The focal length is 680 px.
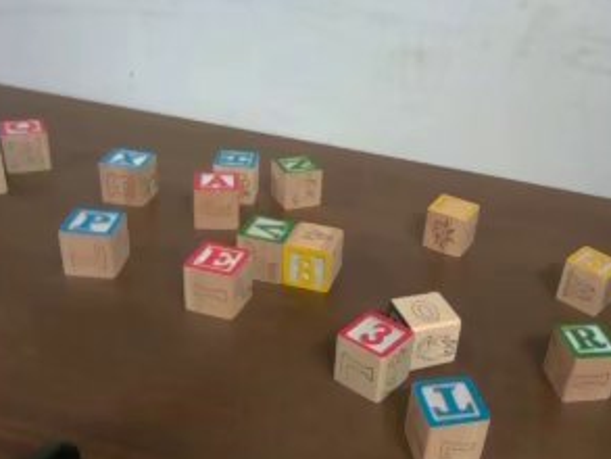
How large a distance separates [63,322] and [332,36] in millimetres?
334

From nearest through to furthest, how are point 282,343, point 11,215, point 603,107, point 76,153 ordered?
point 282,343, point 11,215, point 603,107, point 76,153

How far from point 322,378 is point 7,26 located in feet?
1.676

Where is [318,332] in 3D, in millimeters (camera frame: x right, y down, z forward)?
(9, 61, 401)

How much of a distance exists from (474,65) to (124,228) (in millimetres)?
319

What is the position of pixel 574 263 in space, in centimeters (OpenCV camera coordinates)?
(17.7, 2.3, 42.5)

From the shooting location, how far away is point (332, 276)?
1.450 feet

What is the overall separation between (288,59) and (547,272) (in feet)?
0.990

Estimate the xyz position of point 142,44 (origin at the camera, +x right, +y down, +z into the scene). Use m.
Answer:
(-0.146, -0.170, 0.658)

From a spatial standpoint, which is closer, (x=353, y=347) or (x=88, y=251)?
(x=353, y=347)

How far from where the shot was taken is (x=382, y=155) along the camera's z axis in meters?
0.637

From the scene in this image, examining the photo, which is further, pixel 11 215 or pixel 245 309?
pixel 11 215

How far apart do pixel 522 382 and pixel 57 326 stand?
25.9 centimetres

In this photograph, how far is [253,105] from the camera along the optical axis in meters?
0.652

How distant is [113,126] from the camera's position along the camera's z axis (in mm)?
650

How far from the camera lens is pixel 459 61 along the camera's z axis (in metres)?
0.572

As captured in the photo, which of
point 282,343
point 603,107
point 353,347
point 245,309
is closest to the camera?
point 353,347

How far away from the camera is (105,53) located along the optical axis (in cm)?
67.3

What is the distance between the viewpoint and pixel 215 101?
663mm

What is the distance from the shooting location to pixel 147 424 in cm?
33.4

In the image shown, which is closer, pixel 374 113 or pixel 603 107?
pixel 603 107

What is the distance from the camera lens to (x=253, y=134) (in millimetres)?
660

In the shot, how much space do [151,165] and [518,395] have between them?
30.9cm
